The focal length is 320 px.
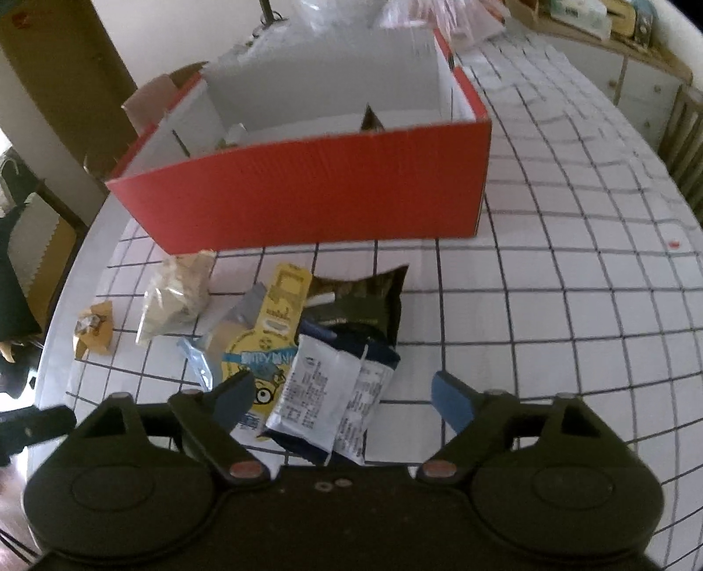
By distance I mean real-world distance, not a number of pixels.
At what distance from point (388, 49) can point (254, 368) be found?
33.7 centimetres

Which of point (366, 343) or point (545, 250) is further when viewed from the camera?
point (545, 250)

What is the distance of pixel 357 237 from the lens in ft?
0.827

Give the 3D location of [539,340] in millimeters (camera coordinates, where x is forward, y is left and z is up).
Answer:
(192, -131, -28)

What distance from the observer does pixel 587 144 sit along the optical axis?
26.5cm

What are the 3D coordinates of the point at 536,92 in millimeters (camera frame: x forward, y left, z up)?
(336, -271, 291)

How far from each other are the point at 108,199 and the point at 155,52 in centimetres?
87.0

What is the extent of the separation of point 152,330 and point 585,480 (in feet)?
0.885

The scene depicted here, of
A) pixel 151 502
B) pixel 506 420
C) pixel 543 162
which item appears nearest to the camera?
pixel 151 502

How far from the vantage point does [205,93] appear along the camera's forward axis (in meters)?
0.313

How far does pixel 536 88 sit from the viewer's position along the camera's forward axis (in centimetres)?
34.2

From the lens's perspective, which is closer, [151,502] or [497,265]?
[151,502]

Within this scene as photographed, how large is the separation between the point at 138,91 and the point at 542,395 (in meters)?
0.975

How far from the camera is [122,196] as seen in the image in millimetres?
211

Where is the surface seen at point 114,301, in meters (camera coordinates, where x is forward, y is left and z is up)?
(0.286, 0.244, -0.003)

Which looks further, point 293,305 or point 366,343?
point 293,305

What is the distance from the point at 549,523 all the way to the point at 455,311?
0.186 m

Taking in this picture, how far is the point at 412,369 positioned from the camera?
0.662 feet

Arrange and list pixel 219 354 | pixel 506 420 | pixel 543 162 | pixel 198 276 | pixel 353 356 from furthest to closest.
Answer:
pixel 543 162 → pixel 198 276 → pixel 219 354 → pixel 353 356 → pixel 506 420

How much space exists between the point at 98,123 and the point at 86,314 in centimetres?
240.2

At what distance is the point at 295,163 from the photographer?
7.11 inches

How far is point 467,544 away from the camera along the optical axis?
0.121ft

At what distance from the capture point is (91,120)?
1535mm
